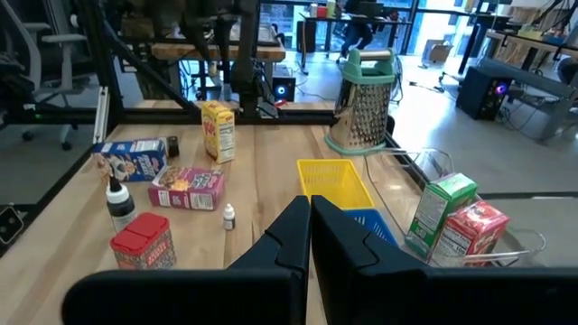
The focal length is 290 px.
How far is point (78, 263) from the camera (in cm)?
42.0
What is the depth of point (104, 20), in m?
0.686
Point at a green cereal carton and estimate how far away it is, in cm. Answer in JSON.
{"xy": [448, 194], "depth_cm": 40.3}
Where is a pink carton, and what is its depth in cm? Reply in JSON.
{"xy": [187, 188], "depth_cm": 51.6}
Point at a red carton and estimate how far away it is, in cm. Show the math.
Position in the image: (474, 227)
Edges: (445, 222), (489, 251)
Size in the image = √((489 − 445)² + (251 − 222)²) = 53 px
Physical size ≈ 6.3 cm
Distance from the camera = focal length × physical size ÷ size in the image = 290 × 6.3 ÷ 53 = 34.5 cm
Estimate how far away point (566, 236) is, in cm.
178.1
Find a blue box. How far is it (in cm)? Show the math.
Position in the image: (133, 159)
Edges: (130, 141), (130, 181)
Size in the image = 181 − 141 = 40 px
Physical size ≈ 8.0 cm
Distance from the camera = focal length × physical size ÷ size in the image = 290 × 8.0 ÷ 40 = 58.0 cm
